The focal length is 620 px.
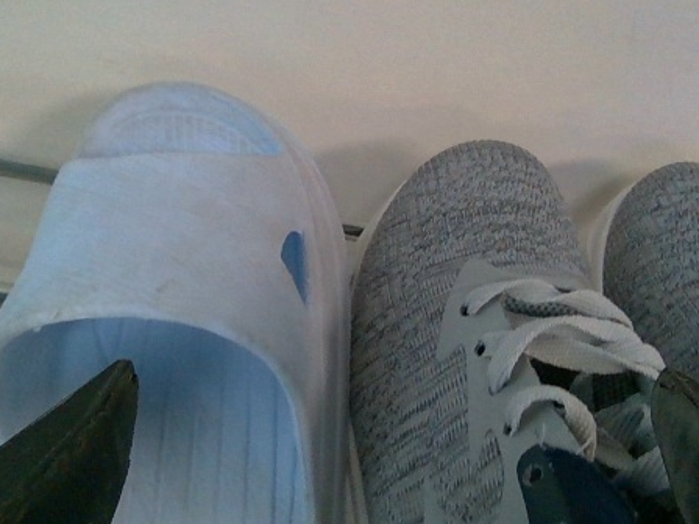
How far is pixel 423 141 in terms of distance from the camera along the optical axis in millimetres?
272

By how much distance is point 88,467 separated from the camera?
8.2 cm

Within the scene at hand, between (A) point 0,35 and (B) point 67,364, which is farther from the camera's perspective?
(A) point 0,35

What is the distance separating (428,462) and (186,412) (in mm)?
74

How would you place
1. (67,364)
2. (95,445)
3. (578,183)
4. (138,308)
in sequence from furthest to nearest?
(578,183) > (67,364) > (138,308) > (95,445)

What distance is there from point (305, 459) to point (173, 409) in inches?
1.93

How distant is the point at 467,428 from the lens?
0.496 ft

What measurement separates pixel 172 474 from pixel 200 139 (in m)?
0.10

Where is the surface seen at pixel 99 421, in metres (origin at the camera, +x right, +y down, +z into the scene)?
(-0.034, 0.021, 0.083)

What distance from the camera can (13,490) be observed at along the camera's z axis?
0.07 metres

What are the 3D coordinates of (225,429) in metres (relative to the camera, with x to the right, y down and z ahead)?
(-0.037, 0.049, 0.184)

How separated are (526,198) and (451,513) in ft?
0.38

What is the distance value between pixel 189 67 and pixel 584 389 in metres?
0.18

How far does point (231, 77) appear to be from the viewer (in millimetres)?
246

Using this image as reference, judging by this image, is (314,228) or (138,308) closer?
(138,308)

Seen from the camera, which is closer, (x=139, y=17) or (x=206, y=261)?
(x=206, y=261)

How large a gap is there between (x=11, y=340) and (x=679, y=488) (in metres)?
0.14

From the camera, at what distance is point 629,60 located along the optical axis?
9.25 inches

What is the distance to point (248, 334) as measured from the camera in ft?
0.49

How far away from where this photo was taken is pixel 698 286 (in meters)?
0.21

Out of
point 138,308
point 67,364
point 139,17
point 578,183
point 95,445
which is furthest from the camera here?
point 578,183

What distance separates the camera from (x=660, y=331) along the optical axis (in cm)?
21.6

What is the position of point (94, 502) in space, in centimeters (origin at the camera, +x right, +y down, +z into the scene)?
(-3.5, 3.3, 8.5)
